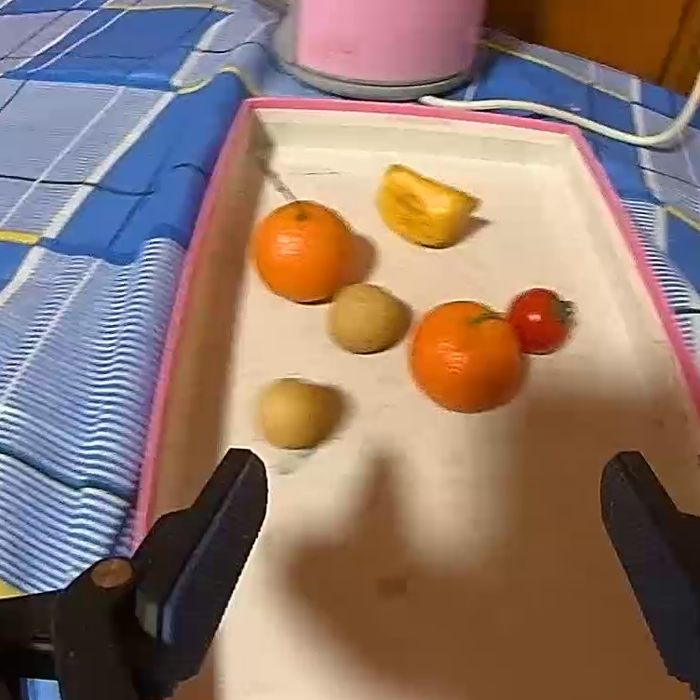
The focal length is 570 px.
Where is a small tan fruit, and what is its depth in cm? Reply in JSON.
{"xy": [367, 316], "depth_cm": 20.7}
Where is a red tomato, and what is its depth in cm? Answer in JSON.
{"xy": [537, 316], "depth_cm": 21.8}
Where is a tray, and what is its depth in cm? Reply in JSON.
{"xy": [434, 623], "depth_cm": 15.5}
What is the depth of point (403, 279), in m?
0.25
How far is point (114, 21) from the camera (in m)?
0.41
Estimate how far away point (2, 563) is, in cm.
13.3
